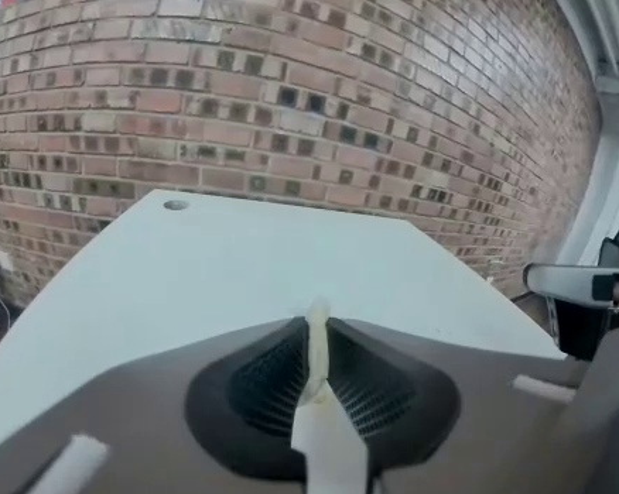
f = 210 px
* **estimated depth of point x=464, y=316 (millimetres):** 309
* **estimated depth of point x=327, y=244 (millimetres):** 438
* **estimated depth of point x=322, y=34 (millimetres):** 373
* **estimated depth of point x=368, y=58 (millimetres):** 425
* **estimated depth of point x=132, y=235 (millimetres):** 305
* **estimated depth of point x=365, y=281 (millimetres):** 356
